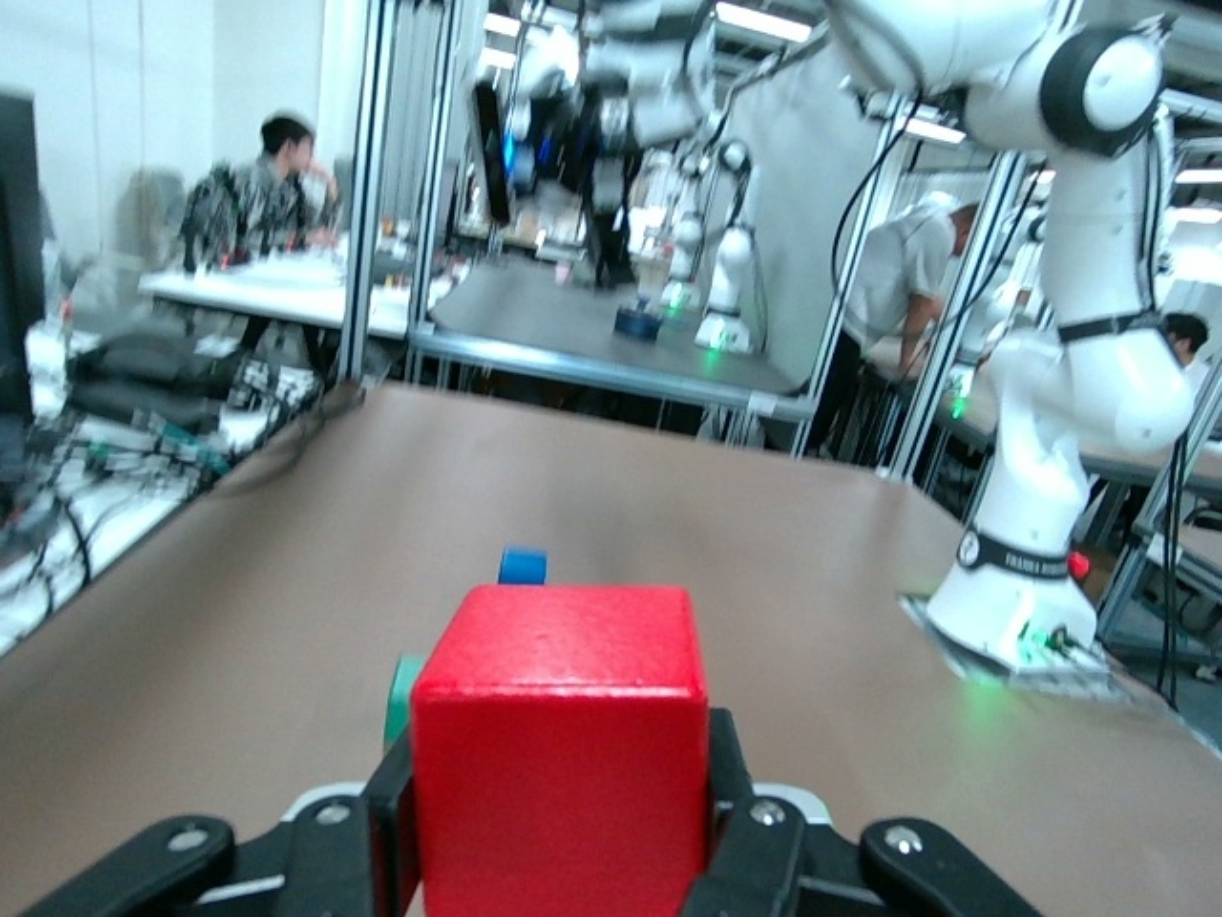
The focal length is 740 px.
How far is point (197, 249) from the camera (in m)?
2.31
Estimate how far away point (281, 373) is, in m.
1.41
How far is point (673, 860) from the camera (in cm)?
12.3
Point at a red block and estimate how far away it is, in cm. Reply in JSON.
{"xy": [558, 696], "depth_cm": 11.9}
